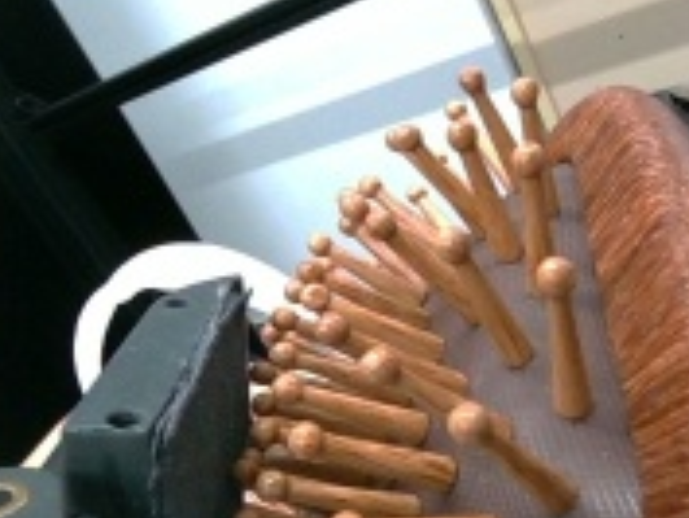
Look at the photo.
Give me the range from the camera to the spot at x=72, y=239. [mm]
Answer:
1457
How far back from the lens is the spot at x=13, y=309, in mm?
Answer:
1468
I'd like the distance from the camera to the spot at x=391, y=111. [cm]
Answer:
145.0
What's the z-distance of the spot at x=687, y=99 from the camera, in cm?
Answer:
184.6
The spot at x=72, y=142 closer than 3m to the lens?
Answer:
yes
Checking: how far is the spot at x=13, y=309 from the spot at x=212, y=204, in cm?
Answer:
44.7
